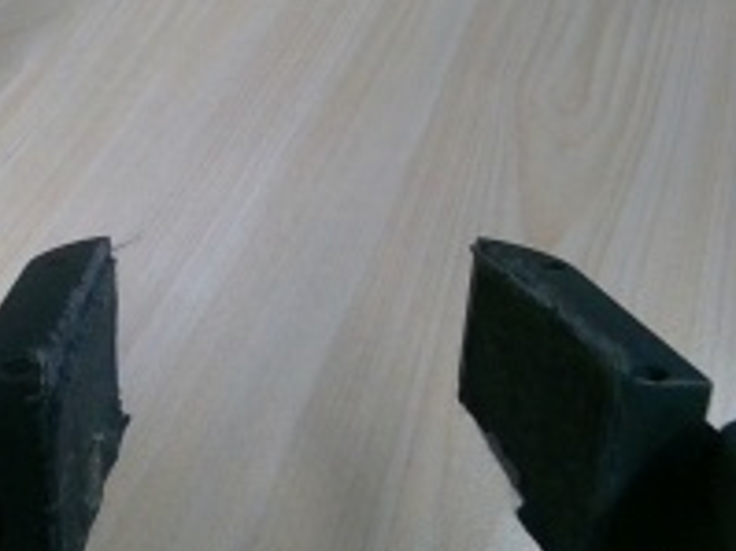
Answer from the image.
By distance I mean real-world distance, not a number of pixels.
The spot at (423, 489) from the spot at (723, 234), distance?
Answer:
~0.103 m
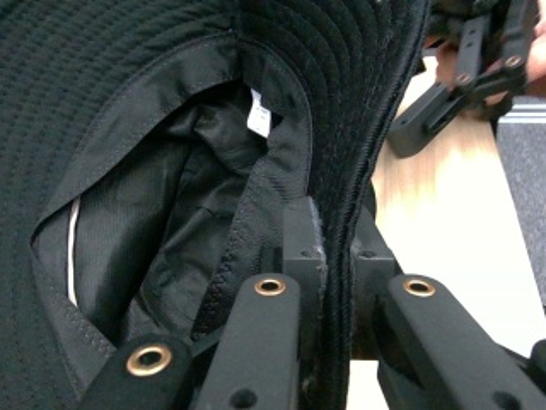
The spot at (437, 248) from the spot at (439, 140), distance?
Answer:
~0.100 m
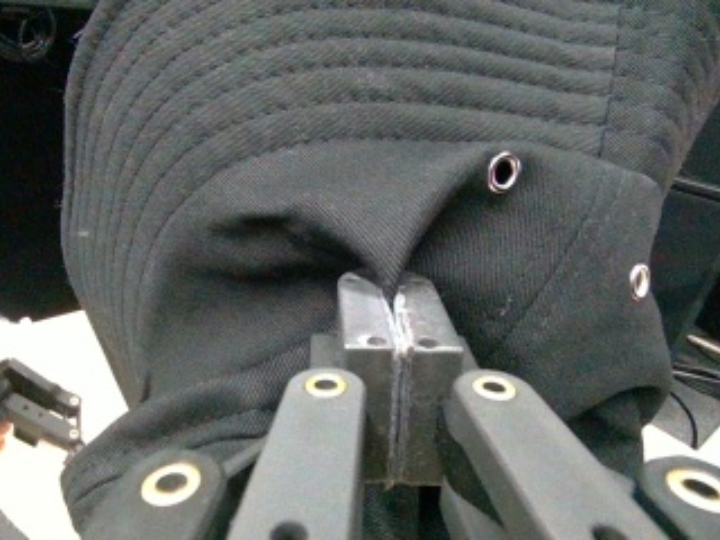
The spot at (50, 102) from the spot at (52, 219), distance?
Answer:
~0.261 m
